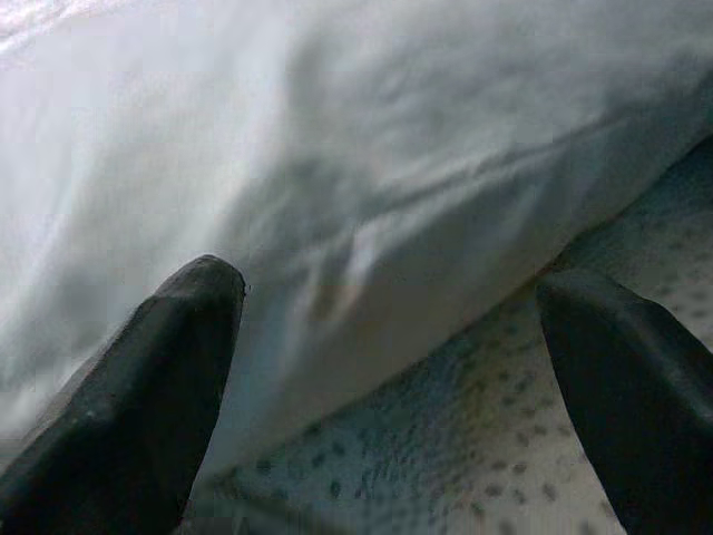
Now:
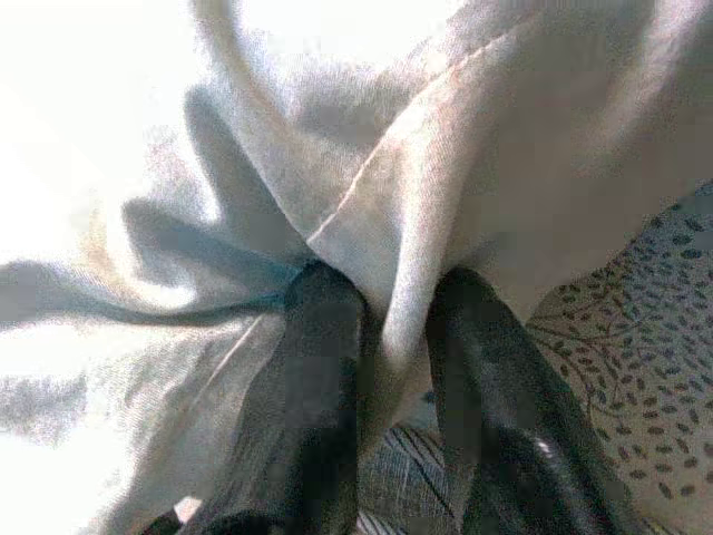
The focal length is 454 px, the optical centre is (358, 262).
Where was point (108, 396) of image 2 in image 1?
out of view
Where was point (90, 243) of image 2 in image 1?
out of view
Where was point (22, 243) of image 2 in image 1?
out of view
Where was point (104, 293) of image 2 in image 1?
out of view
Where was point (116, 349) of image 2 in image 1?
out of view
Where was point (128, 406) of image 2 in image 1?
out of view
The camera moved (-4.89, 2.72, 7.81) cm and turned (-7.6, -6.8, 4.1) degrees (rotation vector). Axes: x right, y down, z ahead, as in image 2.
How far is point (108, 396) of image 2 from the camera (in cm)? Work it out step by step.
In image 1: out of view, so can't triangulate
Depth ≈ 8.5 cm
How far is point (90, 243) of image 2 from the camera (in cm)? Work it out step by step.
In image 1: out of view, so can't triangulate
Depth ≈ 8.3 cm
